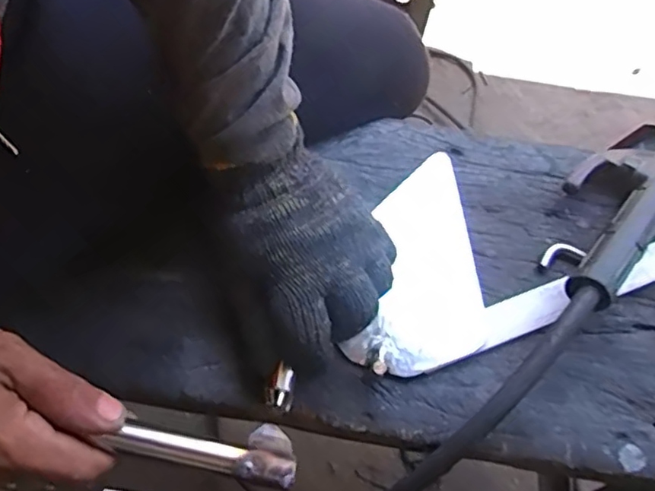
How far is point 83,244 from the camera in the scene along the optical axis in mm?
389

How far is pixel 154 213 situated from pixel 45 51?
12.3 centimetres

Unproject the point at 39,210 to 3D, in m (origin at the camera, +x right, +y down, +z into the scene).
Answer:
(-0.187, -0.023, 0.380)

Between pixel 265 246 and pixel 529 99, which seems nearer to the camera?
pixel 265 246

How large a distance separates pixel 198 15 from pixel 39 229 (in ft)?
0.59

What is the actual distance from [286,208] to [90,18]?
18.0 cm

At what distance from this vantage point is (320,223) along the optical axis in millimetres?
361

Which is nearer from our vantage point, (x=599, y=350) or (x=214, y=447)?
(x=214, y=447)

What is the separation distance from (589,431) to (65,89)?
39.9 centimetres

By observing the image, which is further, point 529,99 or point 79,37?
point 529,99

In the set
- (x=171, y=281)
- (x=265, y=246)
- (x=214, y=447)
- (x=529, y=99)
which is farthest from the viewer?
(x=529, y=99)

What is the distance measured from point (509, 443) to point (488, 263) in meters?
0.12

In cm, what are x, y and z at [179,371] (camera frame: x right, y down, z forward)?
(-9.5, 8.1, 38.4)

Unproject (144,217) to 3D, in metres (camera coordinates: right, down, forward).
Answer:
(-0.123, -0.019, 0.399)

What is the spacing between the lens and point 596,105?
3.399 feet

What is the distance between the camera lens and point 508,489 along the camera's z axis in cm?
75.3

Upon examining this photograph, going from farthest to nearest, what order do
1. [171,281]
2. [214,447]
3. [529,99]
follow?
1. [529,99]
2. [171,281]
3. [214,447]

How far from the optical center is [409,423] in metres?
0.39

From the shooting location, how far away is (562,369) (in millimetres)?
410

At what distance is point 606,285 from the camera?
0.39 m

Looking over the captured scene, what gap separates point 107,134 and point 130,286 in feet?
0.33

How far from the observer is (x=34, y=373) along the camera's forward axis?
28.3cm

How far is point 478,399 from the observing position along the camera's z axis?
39.8cm
